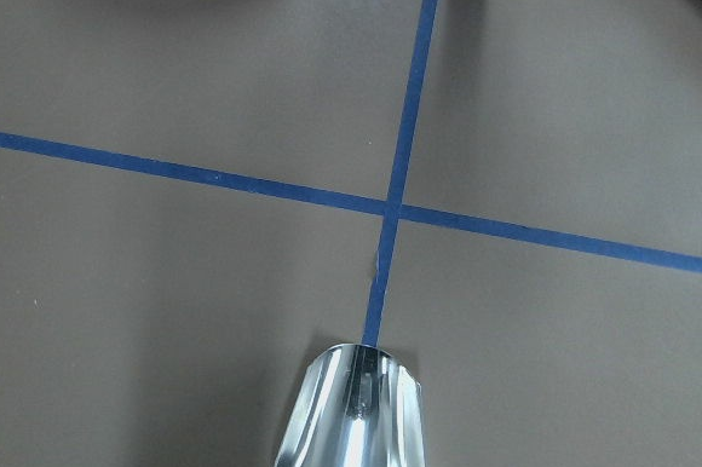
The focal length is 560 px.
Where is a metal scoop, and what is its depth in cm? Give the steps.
Pixel: (354, 431)
Edges: (292, 413), (420, 413)
Apparent size = 420 - 292 = 128 px
Physical size ≈ 7.9 cm
Depth = focal length · physical size / apparent size = 560 · 7.9 / 128 = 34.6 cm
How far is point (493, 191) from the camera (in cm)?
37.1
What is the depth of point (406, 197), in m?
0.372
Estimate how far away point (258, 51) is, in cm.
38.1
